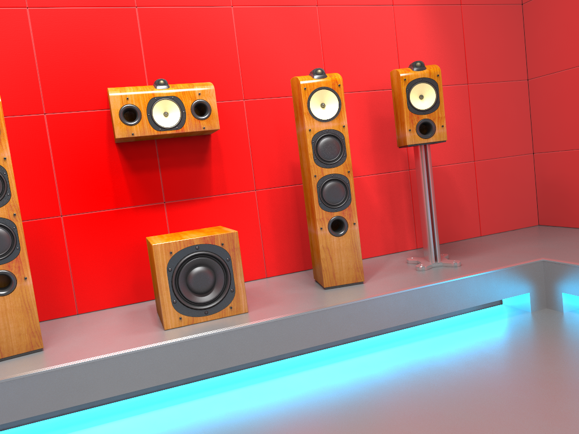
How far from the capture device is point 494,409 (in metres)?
1.61

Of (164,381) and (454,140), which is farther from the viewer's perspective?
(454,140)

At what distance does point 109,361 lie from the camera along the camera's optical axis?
1.82m

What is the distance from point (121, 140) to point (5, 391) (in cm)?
122

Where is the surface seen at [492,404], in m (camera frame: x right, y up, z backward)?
(0.67, -0.62, -1.64)

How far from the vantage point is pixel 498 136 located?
3342 mm

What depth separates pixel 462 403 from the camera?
1674 mm

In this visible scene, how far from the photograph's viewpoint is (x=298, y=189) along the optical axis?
288 centimetres

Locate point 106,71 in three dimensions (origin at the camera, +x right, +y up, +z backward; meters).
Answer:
(-0.92, 0.73, -2.50)

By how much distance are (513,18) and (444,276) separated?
6.61 ft

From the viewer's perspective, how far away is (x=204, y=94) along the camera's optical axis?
245 centimetres

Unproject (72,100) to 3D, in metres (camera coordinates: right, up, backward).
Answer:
(-1.06, 0.57, -2.46)

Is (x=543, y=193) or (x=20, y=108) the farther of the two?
(x=543, y=193)

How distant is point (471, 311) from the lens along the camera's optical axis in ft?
8.55

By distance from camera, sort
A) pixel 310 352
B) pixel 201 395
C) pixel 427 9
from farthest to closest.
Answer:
1. pixel 427 9
2. pixel 310 352
3. pixel 201 395

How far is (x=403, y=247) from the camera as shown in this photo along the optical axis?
10.3 ft

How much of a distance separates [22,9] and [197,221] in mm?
1302

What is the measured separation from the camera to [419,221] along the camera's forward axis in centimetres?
317

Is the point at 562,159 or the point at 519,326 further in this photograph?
the point at 562,159

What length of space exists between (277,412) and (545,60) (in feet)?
9.28

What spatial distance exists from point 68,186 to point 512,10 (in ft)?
9.76

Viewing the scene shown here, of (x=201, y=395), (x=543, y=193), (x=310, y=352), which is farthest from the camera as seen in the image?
(x=543, y=193)

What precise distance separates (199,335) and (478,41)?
2.60 metres
